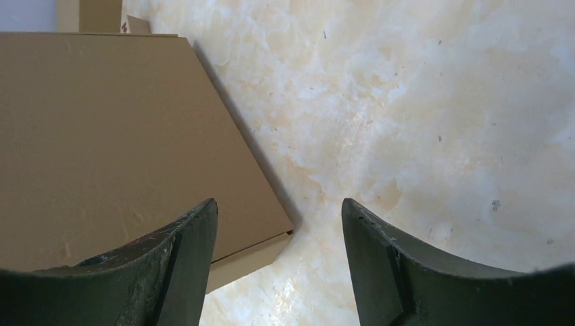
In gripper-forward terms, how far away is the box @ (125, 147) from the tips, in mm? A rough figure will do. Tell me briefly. Roughly 74 mm.
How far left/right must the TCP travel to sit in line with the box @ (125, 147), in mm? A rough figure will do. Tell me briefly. Just about 120 mm to the left.
